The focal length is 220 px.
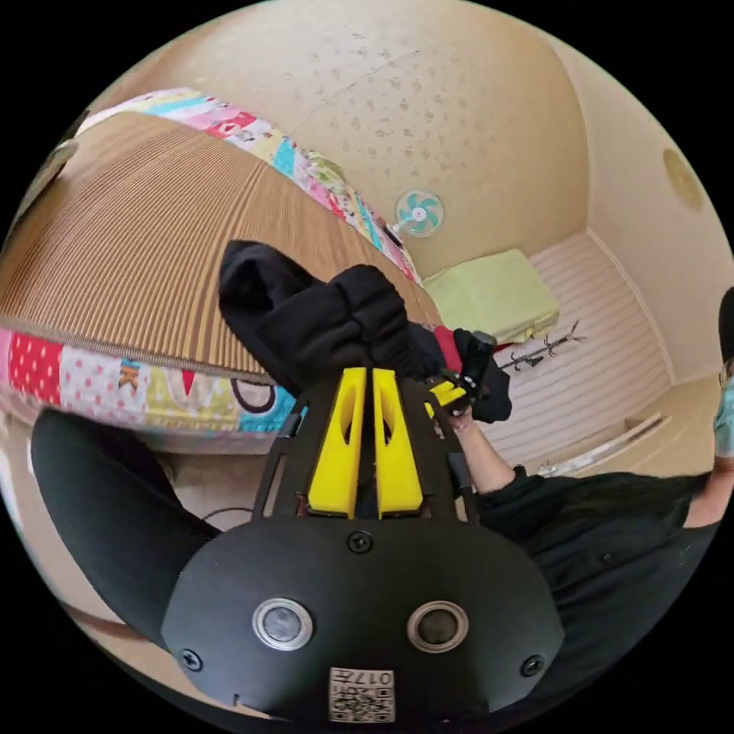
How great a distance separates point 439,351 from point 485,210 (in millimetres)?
1700

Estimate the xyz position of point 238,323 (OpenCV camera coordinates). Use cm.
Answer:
(-17.7, -6.8, 25.3)

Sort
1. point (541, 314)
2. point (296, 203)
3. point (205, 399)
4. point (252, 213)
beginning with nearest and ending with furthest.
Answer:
point (205, 399)
point (252, 213)
point (296, 203)
point (541, 314)

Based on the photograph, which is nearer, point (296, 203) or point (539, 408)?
point (296, 203)

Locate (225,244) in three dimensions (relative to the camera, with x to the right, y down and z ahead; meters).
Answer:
(-0.260, -0.233, 0.292)

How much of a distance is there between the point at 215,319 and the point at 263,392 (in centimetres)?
12.3

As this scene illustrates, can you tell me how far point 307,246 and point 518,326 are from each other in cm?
193.3

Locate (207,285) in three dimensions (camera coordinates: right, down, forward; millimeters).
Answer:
(-239, -130, 245)

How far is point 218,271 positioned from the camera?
26.6 centimetres

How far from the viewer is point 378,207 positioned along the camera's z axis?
4.371 feet

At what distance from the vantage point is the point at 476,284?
1.86 meters

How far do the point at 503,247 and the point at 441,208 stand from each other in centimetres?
107.7

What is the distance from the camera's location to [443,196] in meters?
1.28

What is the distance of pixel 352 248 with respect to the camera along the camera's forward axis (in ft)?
2.42

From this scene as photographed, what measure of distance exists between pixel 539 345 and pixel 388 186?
1.95m

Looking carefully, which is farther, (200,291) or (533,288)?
(533,288)

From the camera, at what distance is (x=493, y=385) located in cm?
66.1

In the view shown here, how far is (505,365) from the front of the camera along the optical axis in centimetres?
188.6

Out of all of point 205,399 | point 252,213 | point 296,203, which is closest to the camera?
point 205,399

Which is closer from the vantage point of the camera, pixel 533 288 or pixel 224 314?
pixel 224 314

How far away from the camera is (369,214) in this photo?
1.23 m

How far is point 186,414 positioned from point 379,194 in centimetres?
172.2

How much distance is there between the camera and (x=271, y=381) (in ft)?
0.93
